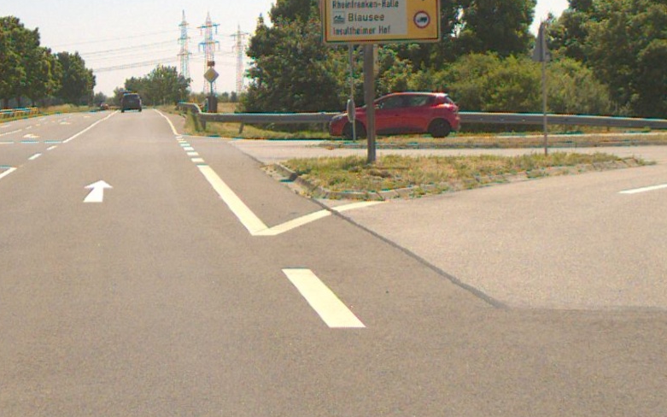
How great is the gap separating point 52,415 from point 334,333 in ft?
9.31

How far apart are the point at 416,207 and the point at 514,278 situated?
24.0 ft

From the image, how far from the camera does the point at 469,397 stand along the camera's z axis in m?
7.36

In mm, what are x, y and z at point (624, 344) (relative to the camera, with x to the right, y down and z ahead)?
(1803, 799, 9011)

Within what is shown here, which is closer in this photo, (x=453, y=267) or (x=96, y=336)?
(x=96, y=336)

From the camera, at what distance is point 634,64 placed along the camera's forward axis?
2804 inches

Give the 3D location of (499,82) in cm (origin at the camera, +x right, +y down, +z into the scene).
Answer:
(771, -564, 6579)

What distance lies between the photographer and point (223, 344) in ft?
28.4

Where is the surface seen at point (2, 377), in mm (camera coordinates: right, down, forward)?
(-1800, 885, 7461)

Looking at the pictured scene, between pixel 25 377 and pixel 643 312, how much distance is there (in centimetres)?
469

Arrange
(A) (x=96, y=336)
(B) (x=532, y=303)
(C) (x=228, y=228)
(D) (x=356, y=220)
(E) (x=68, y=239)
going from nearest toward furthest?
(A) (x=96, y=336), (B) (x=532, y=303), (E) (x=68, y=239), (C) (x=228, y=228), (D) (x=356, y=220)

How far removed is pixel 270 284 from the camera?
37.4ft

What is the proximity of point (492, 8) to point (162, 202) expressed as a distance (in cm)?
5963

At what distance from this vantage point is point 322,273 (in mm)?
12022

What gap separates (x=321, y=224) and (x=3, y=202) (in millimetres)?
5632

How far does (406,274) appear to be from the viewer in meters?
12.0

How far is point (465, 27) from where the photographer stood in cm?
7635

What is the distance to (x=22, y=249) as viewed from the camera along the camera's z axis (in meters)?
13.5

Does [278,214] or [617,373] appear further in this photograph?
[278,214]

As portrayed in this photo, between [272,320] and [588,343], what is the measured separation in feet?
6.81

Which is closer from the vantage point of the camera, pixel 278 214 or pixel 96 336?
pixel 96 336

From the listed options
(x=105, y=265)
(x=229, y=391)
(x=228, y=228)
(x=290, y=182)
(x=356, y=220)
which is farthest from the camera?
(x=290, y=182)

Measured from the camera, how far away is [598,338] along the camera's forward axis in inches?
358
